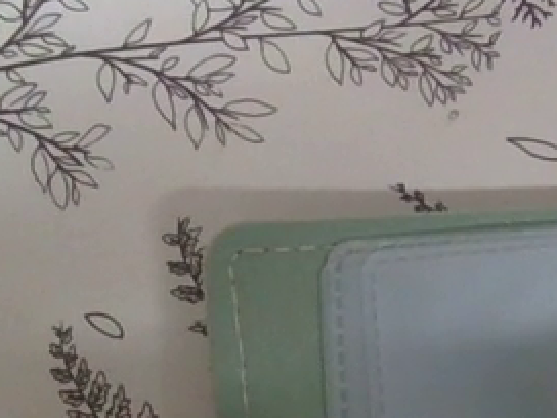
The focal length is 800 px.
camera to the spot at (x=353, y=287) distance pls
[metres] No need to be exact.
0.09 m
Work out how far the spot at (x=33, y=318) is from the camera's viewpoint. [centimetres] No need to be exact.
10 cm
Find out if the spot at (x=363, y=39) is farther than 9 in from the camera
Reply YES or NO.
NO
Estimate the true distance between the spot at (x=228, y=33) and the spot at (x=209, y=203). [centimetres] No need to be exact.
2 cm
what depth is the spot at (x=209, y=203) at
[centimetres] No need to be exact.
10 cm
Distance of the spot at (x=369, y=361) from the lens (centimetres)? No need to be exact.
9 cm
